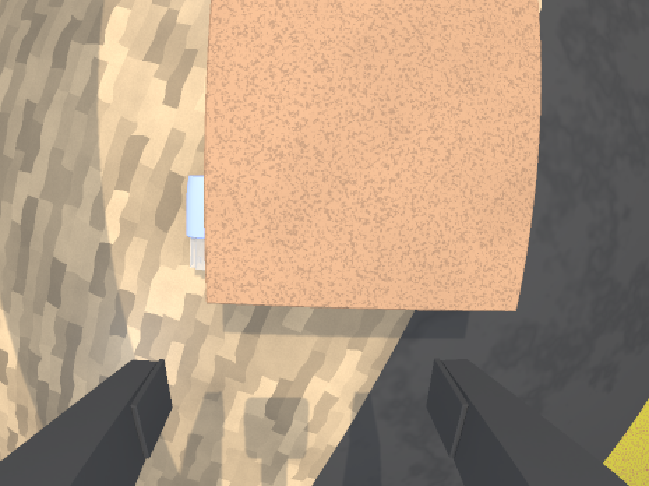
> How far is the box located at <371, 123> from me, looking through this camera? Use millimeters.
Its depth is about 137 millimeters.
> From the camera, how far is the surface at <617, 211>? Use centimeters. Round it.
The camera is 20 centimeters from the surface at <617, 211>.
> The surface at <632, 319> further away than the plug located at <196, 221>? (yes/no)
Yes.
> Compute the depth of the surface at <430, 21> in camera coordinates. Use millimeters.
129 millimeters or so.
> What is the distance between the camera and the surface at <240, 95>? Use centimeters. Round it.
It's about 13 centimeters away.
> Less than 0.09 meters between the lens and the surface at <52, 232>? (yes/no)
No.
